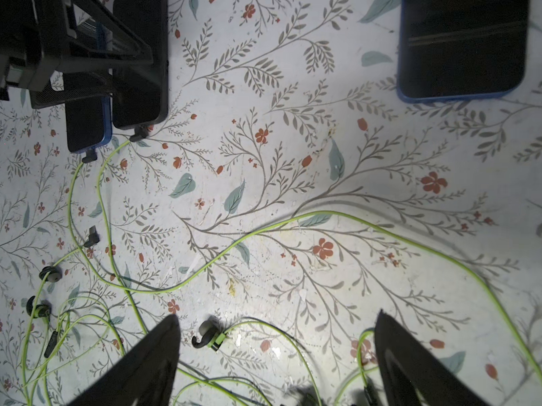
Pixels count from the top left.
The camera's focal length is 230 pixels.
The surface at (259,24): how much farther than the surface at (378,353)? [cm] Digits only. 10.9
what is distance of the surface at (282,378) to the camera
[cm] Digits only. 19.0
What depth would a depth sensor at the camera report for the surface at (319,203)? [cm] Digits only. 18.3
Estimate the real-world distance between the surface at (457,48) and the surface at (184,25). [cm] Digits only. 24.7
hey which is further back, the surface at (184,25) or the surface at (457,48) surface at (184,25)
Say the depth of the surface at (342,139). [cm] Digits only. 17.8
